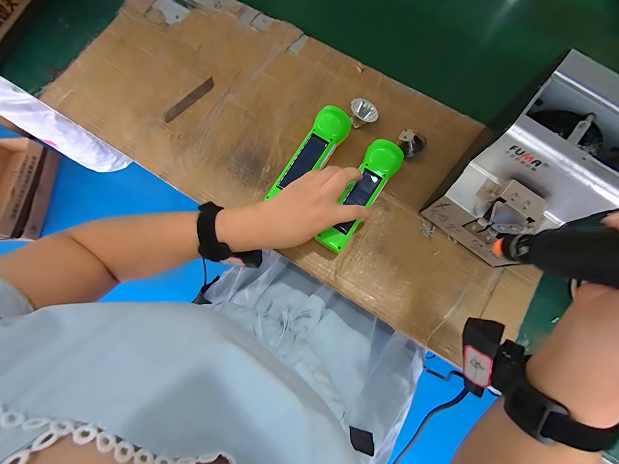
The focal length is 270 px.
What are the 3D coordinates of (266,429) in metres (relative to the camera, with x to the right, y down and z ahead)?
(-0.029, 0.132, 0.178)

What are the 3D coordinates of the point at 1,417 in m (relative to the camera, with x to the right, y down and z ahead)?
(-0.144, 0.086, 0.124)

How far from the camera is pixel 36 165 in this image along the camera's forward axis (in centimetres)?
103.9

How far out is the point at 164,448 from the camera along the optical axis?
5.75 inches

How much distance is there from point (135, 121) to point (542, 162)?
0.539 meters

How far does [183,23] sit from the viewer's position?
18.39 inches

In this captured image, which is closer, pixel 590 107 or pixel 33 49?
pixel 590 107

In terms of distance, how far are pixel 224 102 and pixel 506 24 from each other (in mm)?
780

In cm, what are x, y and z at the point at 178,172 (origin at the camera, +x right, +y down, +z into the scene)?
(-19.9, -9.1, 40.5)

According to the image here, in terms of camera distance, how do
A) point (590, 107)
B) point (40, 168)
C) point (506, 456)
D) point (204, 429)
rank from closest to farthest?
point (204, 429) < point (506, 456) < point (590, 107) < point (40, 168)

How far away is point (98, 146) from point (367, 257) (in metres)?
1.162

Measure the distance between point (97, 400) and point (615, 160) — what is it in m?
0.494

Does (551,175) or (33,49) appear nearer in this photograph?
(551,175)

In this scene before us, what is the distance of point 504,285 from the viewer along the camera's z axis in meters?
0.358

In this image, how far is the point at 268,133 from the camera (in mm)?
417

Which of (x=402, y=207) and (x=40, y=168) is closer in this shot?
(x=402, y=207)

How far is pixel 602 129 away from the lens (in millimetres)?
280

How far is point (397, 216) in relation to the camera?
1.264 feet

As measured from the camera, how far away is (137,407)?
14.9 centimetres

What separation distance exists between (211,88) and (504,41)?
79.0 centimetres

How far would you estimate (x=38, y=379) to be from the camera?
0.466 ft

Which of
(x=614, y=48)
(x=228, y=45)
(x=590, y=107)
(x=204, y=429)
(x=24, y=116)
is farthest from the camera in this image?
(x=24, y=116)

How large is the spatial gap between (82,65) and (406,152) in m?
0.542
